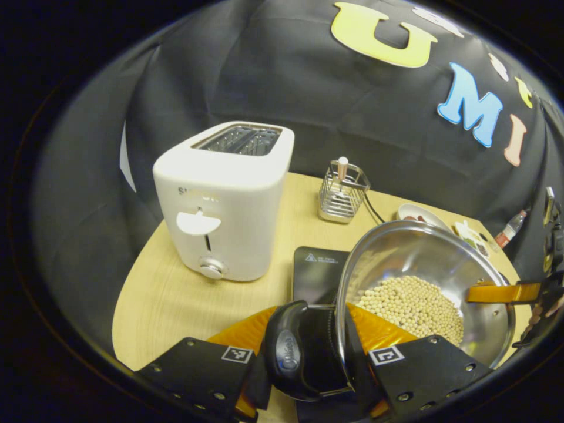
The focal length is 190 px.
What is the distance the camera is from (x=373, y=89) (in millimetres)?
349

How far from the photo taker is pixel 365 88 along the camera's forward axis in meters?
0.351

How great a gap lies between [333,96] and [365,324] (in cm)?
51.7

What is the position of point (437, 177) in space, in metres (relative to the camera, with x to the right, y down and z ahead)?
(0.560, -0.152, 0.502)

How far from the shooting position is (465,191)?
1.710ft

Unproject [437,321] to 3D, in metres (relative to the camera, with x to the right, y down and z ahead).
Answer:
(0.199, 0.170, 0.142)

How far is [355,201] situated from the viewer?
367 mm

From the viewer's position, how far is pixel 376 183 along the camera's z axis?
55.1 cm

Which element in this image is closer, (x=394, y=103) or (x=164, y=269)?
(x=164, y=269)

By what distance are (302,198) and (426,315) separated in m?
0.368

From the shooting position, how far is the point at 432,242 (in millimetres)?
200

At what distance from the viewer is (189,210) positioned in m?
0.162

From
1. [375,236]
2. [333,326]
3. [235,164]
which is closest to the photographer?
[333,326]

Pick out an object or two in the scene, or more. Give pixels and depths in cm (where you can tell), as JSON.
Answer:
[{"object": "steel pot", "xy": [425, 276], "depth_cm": 20.5}, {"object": "black induction cooktop", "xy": [317, 270], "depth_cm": 22.0}, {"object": "white toaster", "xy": [222, 202], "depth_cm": 15.1}, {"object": "wire holder", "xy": [342, 190]}]

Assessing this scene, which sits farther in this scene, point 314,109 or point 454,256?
point 314,109

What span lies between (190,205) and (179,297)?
0.514 feet

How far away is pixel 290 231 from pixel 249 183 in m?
0.214

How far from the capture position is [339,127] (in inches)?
17.47
